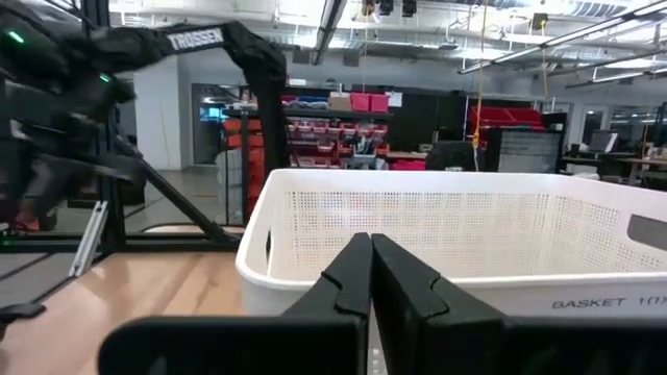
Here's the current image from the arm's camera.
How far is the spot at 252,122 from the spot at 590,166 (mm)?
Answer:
2907 millimetres
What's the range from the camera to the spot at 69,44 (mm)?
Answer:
389 millimetres
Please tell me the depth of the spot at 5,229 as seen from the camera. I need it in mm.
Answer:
659 millimetres
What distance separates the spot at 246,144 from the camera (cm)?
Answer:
236.6 centimetres
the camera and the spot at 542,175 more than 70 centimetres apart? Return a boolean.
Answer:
False
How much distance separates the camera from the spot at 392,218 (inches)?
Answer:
15.6 inches
